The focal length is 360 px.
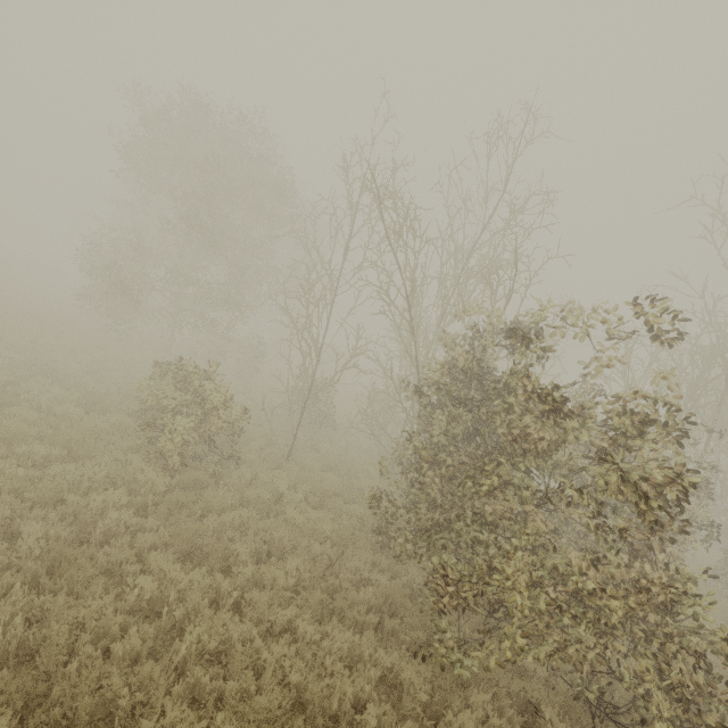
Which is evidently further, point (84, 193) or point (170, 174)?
point (84, 193)

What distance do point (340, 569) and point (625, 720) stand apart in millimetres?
5385

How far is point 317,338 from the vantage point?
1187 centimetres

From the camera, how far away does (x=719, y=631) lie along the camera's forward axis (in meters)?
4.89

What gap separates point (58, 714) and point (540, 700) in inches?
268

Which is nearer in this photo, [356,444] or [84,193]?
[356,444]

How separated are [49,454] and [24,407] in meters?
2.71

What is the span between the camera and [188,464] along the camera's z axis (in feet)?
32.5

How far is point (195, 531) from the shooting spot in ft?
22.5

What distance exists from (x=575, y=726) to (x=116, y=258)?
1034 inches

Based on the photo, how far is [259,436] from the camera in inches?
529

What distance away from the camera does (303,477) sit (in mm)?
11195

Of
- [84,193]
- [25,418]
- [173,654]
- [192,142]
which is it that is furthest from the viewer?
[84,193]

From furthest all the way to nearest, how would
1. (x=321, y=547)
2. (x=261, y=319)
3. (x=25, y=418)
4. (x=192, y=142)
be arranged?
(x=261, y=319) > (x=192, y=142) > (x=25, y=418) > (x=321, y=547)

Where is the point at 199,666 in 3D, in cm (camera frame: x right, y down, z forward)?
(-204, 375, 452)

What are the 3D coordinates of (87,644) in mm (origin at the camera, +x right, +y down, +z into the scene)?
(-3341, 3382, 4391)

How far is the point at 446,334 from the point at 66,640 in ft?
25.5

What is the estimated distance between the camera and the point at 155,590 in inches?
219

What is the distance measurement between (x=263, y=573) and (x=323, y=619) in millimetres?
1350

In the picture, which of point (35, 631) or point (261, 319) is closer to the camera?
point (35, 631)

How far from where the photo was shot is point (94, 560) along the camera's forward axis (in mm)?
5617

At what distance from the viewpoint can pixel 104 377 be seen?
14133 millimetres

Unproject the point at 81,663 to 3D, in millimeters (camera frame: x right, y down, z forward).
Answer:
(-3373, 3577, 4344)
